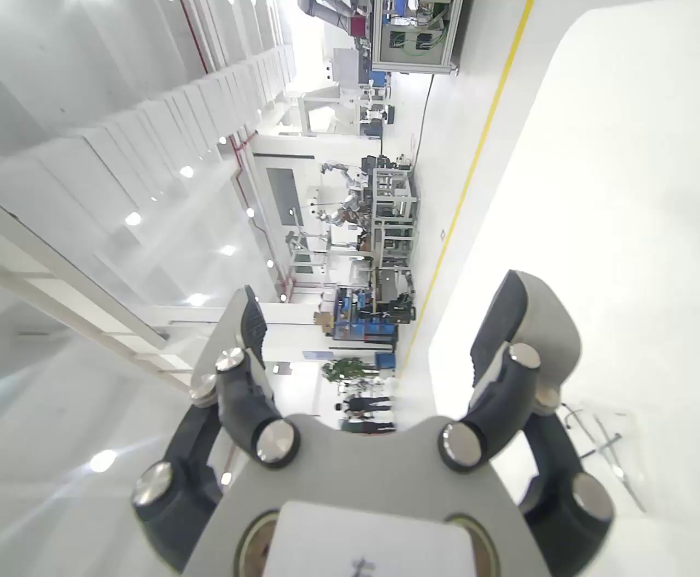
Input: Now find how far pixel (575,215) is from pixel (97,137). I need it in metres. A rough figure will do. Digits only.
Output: 4.4
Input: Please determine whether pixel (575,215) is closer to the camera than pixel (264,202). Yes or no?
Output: Yes
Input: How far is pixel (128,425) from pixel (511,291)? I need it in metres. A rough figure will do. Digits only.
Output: 6.7
